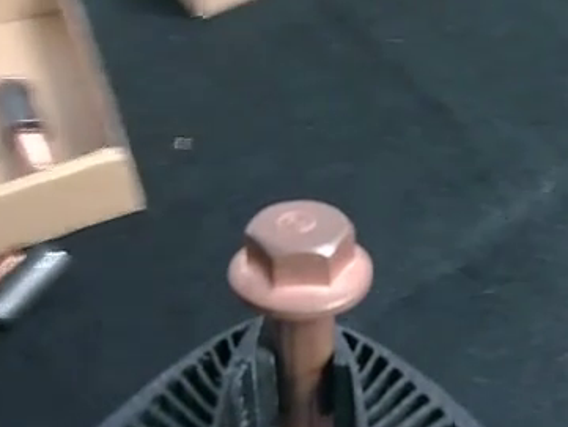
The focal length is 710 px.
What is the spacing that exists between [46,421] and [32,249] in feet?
0.217

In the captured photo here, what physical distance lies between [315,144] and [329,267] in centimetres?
22.6

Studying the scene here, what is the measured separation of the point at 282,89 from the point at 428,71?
7.3 centimetres

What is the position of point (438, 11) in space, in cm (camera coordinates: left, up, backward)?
(-8.1, 10.6, -37.4)

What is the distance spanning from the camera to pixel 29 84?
0.339m

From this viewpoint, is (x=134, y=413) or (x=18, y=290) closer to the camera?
(x=134, y=413)

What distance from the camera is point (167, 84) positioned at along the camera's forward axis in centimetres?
34.2

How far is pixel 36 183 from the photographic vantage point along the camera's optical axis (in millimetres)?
270

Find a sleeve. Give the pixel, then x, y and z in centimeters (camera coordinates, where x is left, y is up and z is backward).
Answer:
(32, 281), at (9.5, -2.6, -28.1)

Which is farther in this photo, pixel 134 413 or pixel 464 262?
pixel 464 262

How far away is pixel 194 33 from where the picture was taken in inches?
14.19

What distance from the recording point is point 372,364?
0.370 ft

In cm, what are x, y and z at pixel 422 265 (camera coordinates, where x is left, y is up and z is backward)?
(-5.9, -2.2, -30.3)

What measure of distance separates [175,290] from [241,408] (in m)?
0.185

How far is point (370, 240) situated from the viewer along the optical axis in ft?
1.016

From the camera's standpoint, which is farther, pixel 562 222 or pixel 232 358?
pixel 562 222

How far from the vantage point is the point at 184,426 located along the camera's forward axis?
101 millimetres

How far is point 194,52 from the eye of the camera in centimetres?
35.4

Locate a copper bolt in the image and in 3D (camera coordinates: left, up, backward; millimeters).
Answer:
(301, 268), at (-3, -8, -109)
